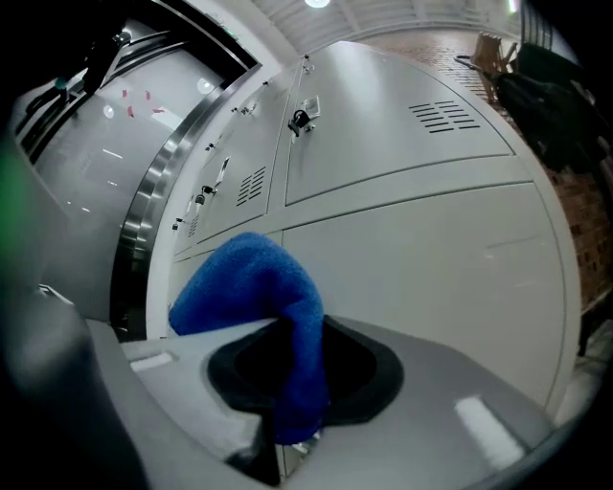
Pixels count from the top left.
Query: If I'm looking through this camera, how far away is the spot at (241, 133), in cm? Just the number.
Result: 40.0
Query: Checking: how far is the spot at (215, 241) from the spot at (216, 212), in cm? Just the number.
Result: 7.8
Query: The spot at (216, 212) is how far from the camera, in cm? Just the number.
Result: 28.6
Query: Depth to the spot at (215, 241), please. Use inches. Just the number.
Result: 9.8
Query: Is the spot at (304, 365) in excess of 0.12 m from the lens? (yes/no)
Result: No.
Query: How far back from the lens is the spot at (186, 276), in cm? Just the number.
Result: 31.3
